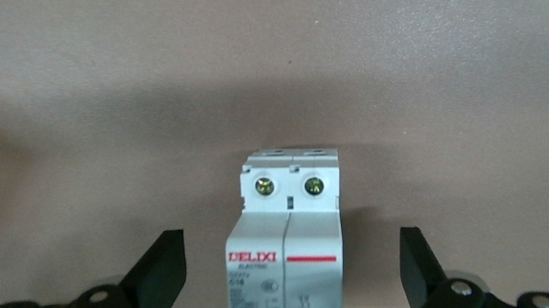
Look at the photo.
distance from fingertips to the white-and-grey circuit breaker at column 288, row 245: 0.047 m.
